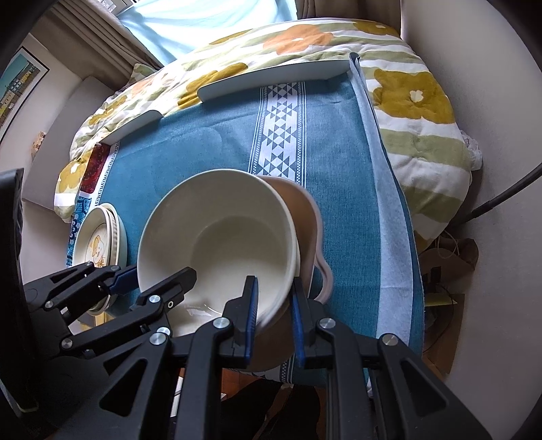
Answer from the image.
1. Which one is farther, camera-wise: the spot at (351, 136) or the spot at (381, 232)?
Probably the spot at (351, 136).
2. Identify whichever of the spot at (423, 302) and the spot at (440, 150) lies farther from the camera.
The spot at (440, 150).
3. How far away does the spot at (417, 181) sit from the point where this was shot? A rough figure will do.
Approximately 35 cm.
